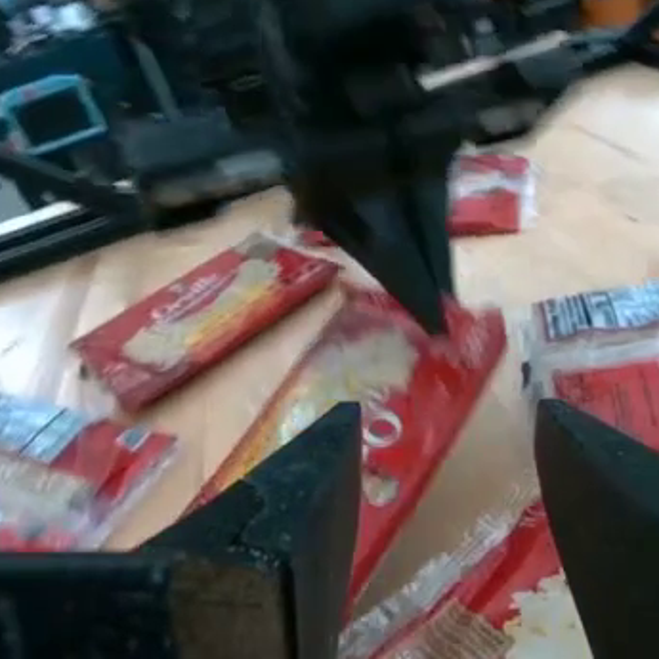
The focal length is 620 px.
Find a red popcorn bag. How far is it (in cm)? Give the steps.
Location: (195, 321)
Edge pixels: (101, 379), (304, 254)
Size in the image = √((304 - 101)² + (379 - 254)²) = 238 px
Actual size ≈ 14.4 cm
Depth = focal length · actual size / size in the image = 620 · 14.4 / 238 = 37.5 cm
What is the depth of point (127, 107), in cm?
222.5
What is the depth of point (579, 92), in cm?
56.0
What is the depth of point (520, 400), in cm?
27.1
